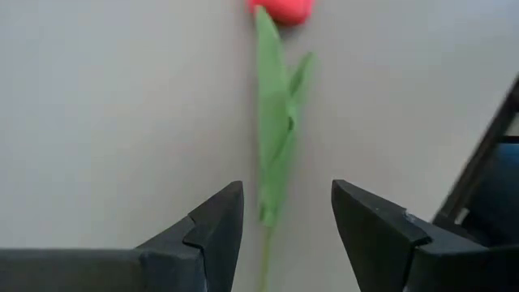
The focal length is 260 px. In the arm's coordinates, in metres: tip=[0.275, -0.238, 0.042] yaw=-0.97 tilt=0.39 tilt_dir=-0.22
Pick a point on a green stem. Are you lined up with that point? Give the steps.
Green stem: at (274, 154)
Where the gripper would land: (259, 176)
Offset right in the picture: about 0.007 m
Offset up in the picture: about 0.012 m
Picture right, in the arm's axes = (cos(yaw), sin(yaw)) = (cos(-0.97), sin(-0.97)) = (0.565, -0.825)
Picture up, in the arm's axes = (-sin(yaw), cos(yaw)) = (0.825, 0.565)
Move = offset right * picture right + offset up * picture up = 0.007 * (0.565, -0.825) + 0.012 * (0.825, 0.565) = (0.014, 0.001) m
Goal = tip + move = (0.275, -0.238) + (0.014, 0.001) = (0.289, -0.237) m
Length of the move = sqrt(0.014^2 + 0.001^2) = 0.014 m
Lined up (within 0.02 m)? 0.014 < 0.02, so yes
